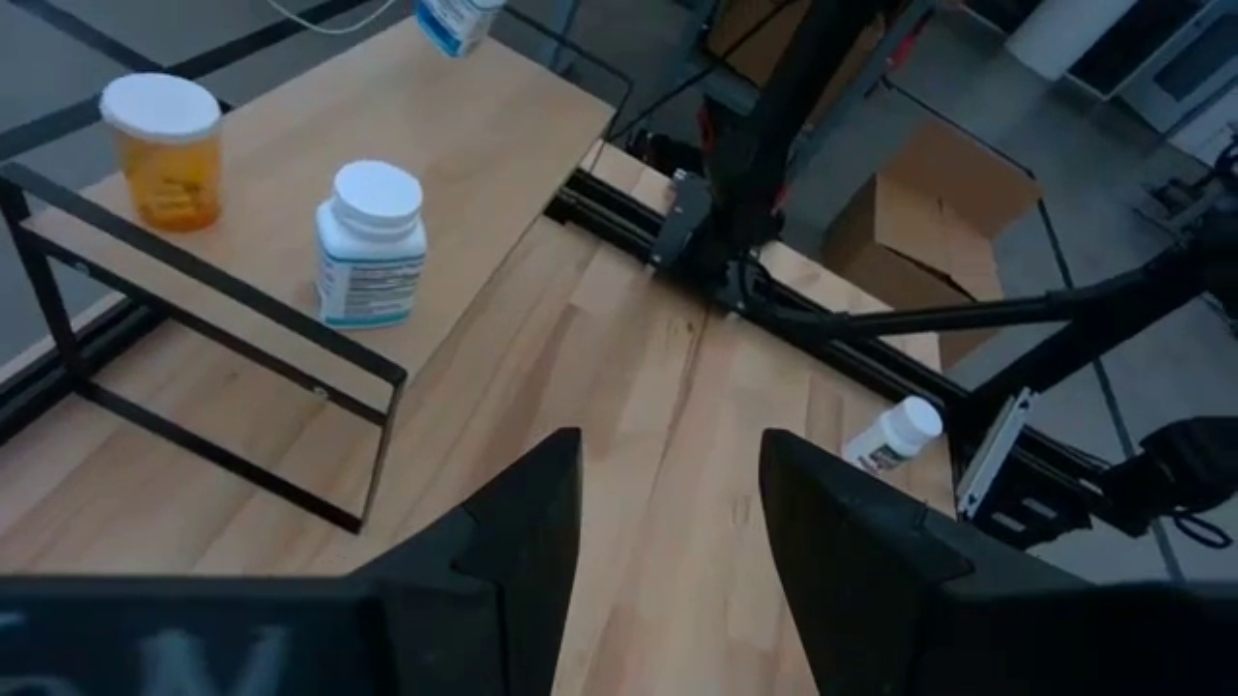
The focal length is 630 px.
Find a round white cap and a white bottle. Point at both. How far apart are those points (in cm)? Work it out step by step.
Round white cap: pixel (161, 107), depth: about 29.2 cm
White bottle: pixel (372, 231), depth: about 28.7 cm
Offset in the image plane: about 11.9 cm
Depth offset = 29.2 - 28.7 = 0.5 cm
Total distance = sqrt(offset in the image plane^2 + depth offset^2) = sqrt(11.9^2 + 0.5^2) = 11.9 cm
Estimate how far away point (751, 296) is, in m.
0.719
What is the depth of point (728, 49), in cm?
234.2
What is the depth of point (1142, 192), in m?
4.827
